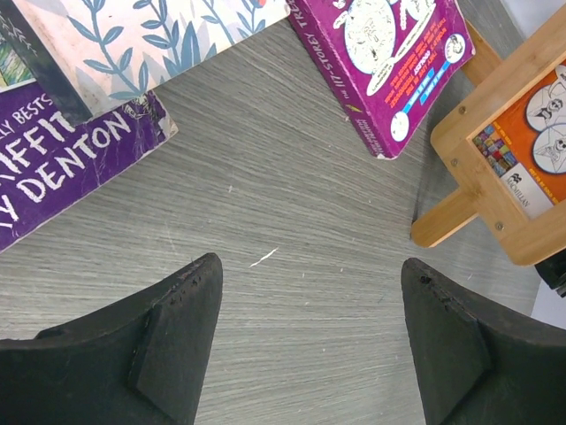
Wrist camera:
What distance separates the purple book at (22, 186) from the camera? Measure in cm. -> 15.5 cm.
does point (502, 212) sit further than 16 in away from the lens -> No.
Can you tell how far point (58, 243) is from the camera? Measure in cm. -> 18.9 cm.
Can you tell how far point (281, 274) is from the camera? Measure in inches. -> 11.0 in.
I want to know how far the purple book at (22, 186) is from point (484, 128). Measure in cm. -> 32.6 cm.
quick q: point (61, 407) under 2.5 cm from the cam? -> No.
